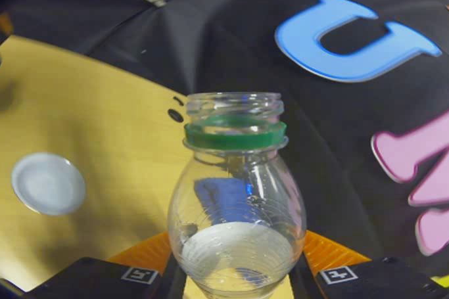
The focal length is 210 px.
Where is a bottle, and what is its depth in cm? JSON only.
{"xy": [238, 221], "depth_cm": 8.1}
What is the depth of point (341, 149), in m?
0.373
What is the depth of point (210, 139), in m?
0.079
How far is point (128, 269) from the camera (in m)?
0.072
